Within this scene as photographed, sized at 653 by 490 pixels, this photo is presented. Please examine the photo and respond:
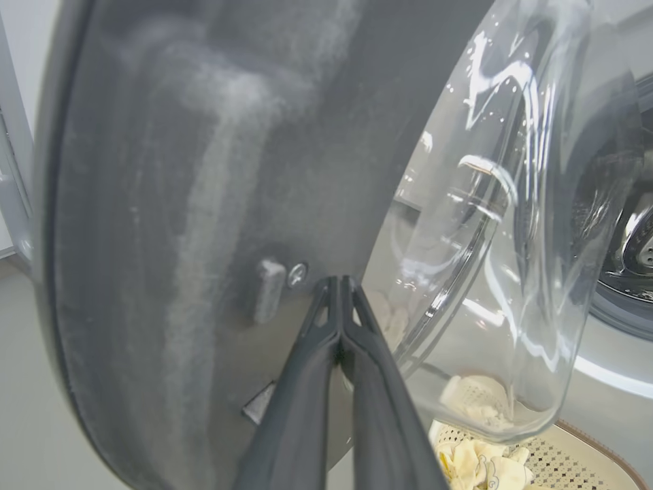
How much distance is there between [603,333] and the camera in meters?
0.428

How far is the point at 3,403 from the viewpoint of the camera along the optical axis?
0.516 meters

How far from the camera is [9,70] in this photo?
1.817 feet

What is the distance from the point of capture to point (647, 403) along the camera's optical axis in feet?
1.337

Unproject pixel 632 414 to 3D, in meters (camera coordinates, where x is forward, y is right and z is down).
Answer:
(0.425, 0.411, 0.229)

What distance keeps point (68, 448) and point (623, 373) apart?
0.786m

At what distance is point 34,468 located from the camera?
0.454 m

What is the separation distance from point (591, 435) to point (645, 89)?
0.471m

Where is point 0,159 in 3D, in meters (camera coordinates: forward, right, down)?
(0.633, -0.625, -0.164)

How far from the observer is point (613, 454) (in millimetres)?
426

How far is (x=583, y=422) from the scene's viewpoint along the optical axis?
1.541 feet

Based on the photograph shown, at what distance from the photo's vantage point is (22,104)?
58.8 cm

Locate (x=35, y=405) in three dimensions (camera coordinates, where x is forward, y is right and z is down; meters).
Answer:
(0.524, -0.456, 0.251)

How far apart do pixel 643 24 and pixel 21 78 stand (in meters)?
0.883

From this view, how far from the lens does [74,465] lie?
0.468m
